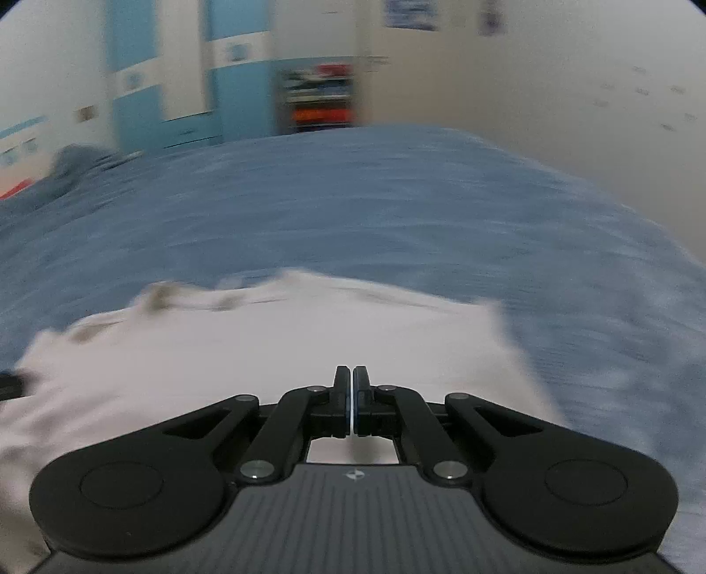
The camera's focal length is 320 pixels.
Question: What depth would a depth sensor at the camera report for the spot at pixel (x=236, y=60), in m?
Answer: Approximately 1.526 m.

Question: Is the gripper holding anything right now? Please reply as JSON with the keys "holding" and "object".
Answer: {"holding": false, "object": null}

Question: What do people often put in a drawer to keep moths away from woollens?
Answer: Cedar or lavender

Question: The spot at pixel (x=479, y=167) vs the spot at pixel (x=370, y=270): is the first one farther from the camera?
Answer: Yes.

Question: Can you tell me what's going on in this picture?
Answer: A black two-fingered gripper is held in front of a pale cloth spread over a blue-grey cover, with a blue and white cupboard and a pale wall blurred in the background.

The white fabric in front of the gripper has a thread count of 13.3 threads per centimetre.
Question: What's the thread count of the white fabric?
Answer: The white fabric has 13.3 threads per centimetre.

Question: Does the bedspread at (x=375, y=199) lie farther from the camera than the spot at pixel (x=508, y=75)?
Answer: No.

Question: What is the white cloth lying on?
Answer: A blue-grey cover

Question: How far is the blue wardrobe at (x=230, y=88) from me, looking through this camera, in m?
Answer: Approximately 1.630 m.

